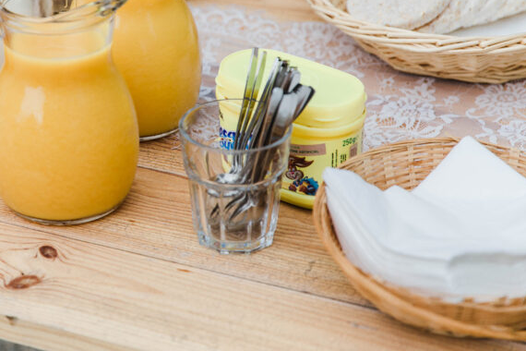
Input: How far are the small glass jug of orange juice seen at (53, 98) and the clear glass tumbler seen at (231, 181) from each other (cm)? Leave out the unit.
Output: 12.1
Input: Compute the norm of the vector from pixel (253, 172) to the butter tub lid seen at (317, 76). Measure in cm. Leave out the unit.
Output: 10.6
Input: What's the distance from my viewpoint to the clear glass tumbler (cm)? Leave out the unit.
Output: 88.0
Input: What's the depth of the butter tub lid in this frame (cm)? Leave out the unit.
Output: 93.9
